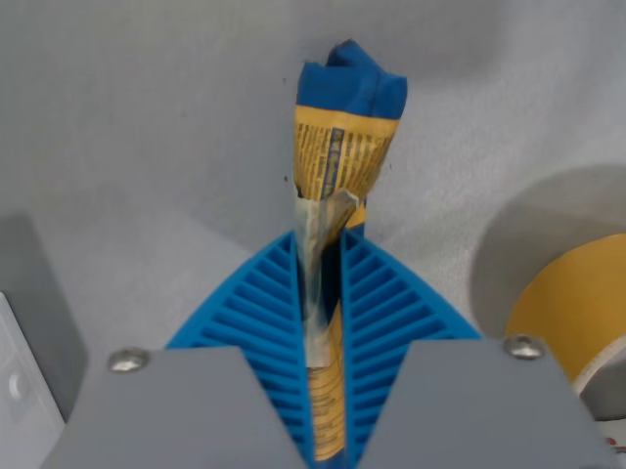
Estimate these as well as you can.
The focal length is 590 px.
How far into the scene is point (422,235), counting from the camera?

21.0 centimetres

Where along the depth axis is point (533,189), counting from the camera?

20.4 centimetres

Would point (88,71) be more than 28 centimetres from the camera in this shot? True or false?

false

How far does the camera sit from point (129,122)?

19.4 centimetres

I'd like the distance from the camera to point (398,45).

18.6 centimetres

